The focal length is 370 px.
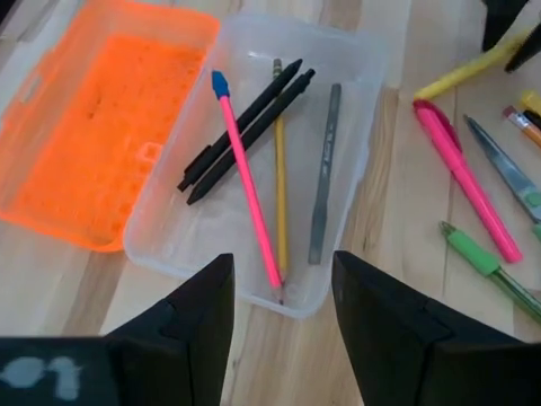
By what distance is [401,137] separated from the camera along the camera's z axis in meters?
0.291

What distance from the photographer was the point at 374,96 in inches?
10.98

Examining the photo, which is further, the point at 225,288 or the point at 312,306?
the point at 312,306

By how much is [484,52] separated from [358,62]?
0.365ft

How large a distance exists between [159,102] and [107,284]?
0.516ft

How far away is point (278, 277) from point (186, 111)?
0.448 ft

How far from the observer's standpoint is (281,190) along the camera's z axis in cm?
27.0

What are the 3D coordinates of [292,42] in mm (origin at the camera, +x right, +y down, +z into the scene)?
(18, -132, 302)

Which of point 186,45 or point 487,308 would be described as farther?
point 186,45

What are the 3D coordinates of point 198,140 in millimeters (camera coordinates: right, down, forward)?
(-56, -49, 284)

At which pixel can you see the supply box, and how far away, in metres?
(342, 68), 0.306 metres

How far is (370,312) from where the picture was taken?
8.1 cm

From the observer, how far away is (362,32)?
0.335m

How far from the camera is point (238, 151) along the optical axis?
0.264 m

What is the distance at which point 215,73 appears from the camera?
0.924ft

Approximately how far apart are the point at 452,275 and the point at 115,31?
355 mm

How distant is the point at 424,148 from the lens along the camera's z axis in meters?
0.286

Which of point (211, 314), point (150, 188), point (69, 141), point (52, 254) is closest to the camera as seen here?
point (211, 314)
